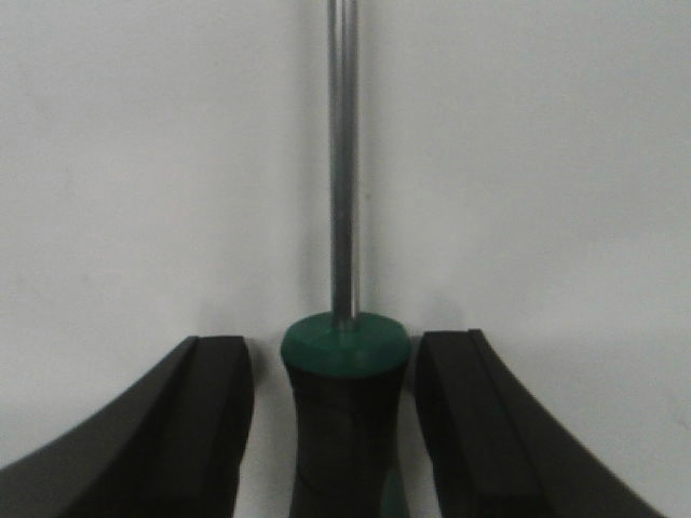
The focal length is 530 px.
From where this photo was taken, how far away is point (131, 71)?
I'd estimate 121 mm.
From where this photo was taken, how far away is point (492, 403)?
I'd estimate 89 mm.
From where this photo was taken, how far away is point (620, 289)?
I'd estimate 128 mm.
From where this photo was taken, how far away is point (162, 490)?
I'd estimate 72 mm.
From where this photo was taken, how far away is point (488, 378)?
I'd estimate 97 mm.
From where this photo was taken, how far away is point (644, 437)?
I'd estimate 134 mm.
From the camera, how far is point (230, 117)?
It's about 122 mm away.
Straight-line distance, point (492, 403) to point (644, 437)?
I'd say 72 mm.
